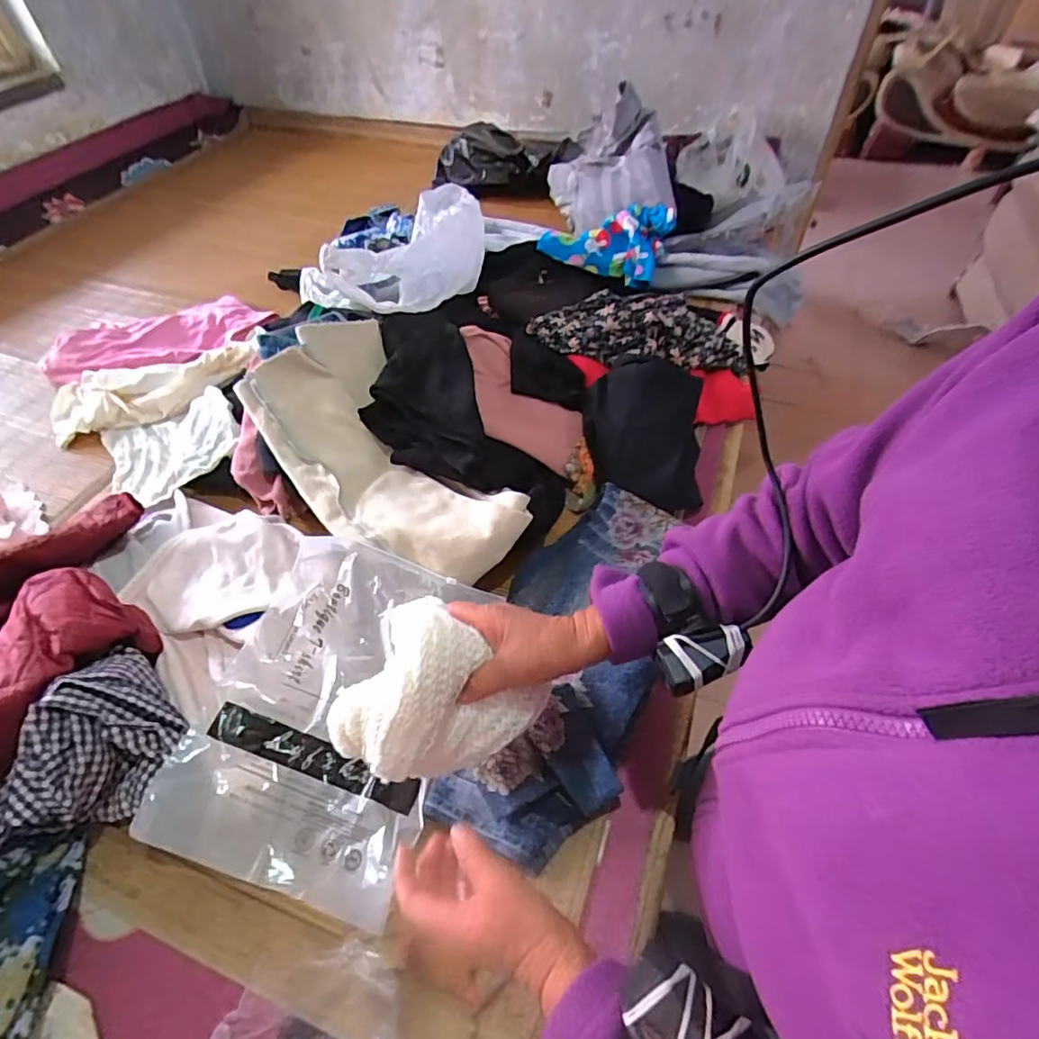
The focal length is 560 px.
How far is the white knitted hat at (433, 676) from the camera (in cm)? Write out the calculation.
Endpoints: (483, 636), (374, 776)
Real size: about 13.5 cm
Size in the image = sqrt((483 - 374)^2 + (776 - 636)^2) = 177 px
Depth = focal length * real size / size in the image = 560 * 13.5 / 177 = 42.7 cm
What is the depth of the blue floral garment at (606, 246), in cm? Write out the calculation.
Endpoints: (536, 245), (662, 245)
Real size: about 27.1 cm
Size in the image = 662 - 536 = 126 px
Depth = focal length * real size / size in the image = 560 * 27.1 / 126 = 120.4 cm
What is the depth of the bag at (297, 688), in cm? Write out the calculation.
Endpoints: (344, 545), (245, 885)
Real size: about 39.3 cm
Size in the image = sqrt((344 - 245)^2 + (885 - 545)^2) = 354 px
Depth = focal length * real size / size in the image = 560 * 39.3 / 354 = 62.2 cm
